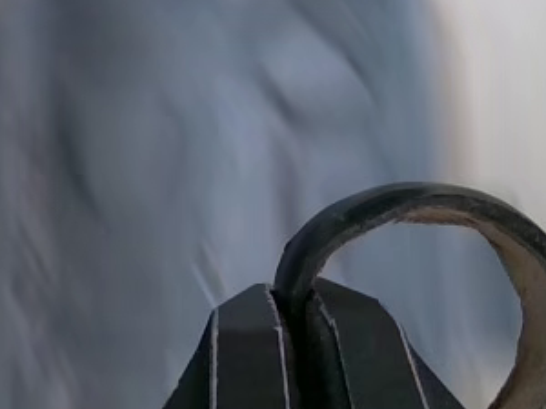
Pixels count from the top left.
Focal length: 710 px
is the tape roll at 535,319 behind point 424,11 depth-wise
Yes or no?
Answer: no
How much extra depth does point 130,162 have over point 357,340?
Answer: 11.9 centimetres
